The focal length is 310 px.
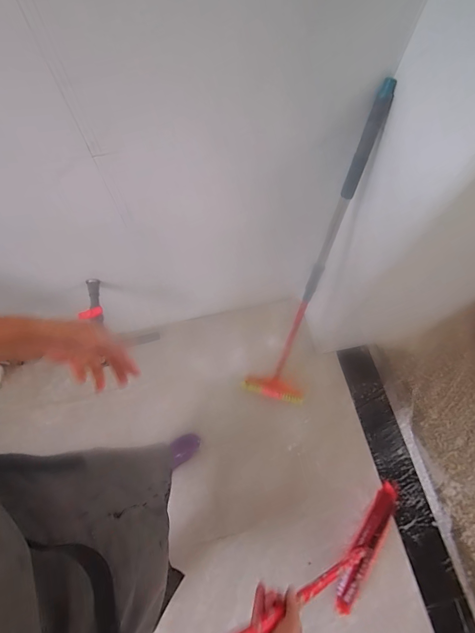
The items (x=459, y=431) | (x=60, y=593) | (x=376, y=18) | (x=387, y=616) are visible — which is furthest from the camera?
(x=459, y=431)

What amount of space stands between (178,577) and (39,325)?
93.0 cm

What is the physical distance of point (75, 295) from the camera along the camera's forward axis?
1.02 metres

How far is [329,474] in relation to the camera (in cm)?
116.1

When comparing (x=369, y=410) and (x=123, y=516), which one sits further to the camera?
(x=369, y=410)

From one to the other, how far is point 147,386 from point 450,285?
1.23 metres

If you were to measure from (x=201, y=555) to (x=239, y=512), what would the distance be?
18.4cm

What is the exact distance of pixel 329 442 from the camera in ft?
3.95

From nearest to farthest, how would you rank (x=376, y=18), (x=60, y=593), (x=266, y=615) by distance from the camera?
(x=60, y=593) → (x=266, y=615) → (x=376, y=18)

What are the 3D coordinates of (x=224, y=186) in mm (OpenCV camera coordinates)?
(-37, -357, 848)

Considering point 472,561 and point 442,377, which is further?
point 442,377

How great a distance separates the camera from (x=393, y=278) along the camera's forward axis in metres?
1.08

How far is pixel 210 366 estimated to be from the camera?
1.30m

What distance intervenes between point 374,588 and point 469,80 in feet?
4.93

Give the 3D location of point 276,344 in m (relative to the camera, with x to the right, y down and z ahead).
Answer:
(0.158, 0.115, 1.262)

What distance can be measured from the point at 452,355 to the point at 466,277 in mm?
447

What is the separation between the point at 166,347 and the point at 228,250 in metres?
0.52

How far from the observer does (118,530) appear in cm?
55.5

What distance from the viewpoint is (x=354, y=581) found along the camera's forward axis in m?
0.97

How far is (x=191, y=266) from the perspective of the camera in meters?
1.07

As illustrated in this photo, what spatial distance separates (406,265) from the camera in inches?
40.81

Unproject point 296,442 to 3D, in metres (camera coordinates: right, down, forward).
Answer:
(0.237, 0.503, 1.232)

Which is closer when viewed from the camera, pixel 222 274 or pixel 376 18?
pixel 376 18
